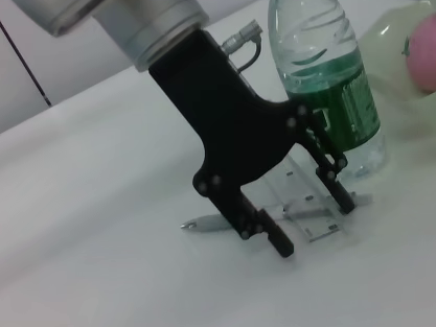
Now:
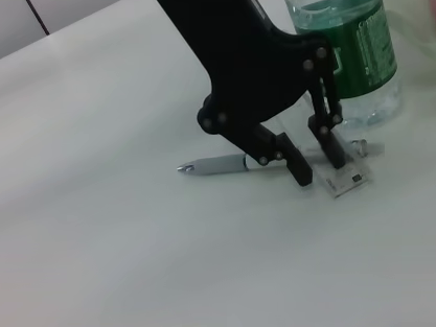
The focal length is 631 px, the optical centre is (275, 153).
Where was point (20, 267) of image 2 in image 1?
[34, 324]
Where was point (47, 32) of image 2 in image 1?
[49, 104]
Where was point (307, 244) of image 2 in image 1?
[306, 289]
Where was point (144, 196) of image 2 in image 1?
[150, 252]
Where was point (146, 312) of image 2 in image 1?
out of view
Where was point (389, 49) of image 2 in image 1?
[372, 108]
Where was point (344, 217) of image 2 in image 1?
[338, 262]
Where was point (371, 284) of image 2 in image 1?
[366, 322]
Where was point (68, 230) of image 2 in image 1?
[79, 287]
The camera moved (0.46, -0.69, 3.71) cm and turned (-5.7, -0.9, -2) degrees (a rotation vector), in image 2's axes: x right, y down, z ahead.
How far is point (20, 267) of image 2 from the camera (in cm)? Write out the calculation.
Same point in image 1: (34, 324)
Lens distortion: small
Without the rotation = (34, 324) rotated by (5.7, 0.9, 2) degrees = (46, 249)
Disparity in x = 46 - 20 = 26 px
Pixels from centre = 46 - 275 = -229 px
Depth = (focal length * move right - pixels from centre * move ahead) / disparity = (631 * 0.46 - (-229) * 3.71) / 26 = (290.26 - (-849.59)) / 26 = 1139.85 / 26 = 43.8 cm
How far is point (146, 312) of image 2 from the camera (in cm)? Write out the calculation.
Same point in image 1: out of view, so can't triangulate
Estimated depth: about 36.6 cm
